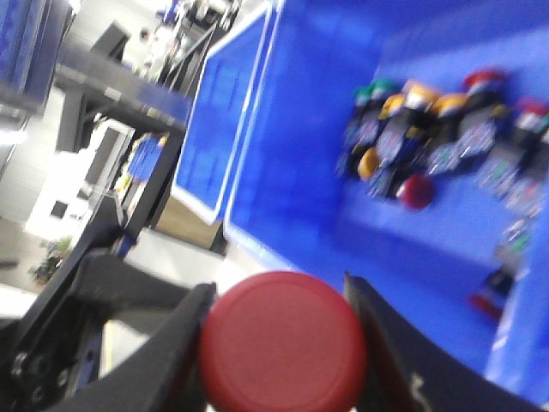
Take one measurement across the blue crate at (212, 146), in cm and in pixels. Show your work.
Physical span ≈ 33.0 cm
Edge pixels: (195, 211), (244, 22)
Span in the image = √((244 − 195)² + (211 − 22)²) = 195 px
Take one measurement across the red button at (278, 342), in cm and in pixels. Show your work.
Physical span ≈ 3.4 cm
Edge pixels: (200, 342), (364, 342)
Span in the image = 364 − 200 = 164 px
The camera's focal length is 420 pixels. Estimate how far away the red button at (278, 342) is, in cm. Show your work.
Depth = focal length × physical span / span in the image = 420 × 3.4 / 164 = 8.7 cm
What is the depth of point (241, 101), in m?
1.007
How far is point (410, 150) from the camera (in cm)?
44.4
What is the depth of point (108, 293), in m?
0.177
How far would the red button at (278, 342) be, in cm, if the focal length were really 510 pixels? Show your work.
Depth = focal length × physical span / span in the image = 510 × 3.4 / 164 = 10.6 cm
